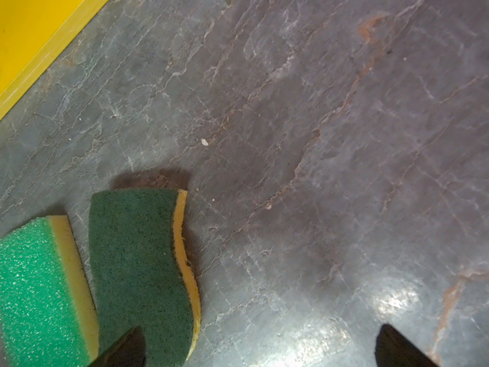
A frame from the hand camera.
Knock the bright green-topped rectangular sponge at (39,290) into the dark green wavy sponge at (142,277): which way does the dark green wavy sponge at (142,277) go on camera, left or right?
[A] left
[B] right
Answer: [B] right
Camera's-eye view: which sideways move, left or right, would carry the gripper clear of the bright green-topped rectangular sponge at (39,290)?
[A] left
[B] right
Answer: [B] right
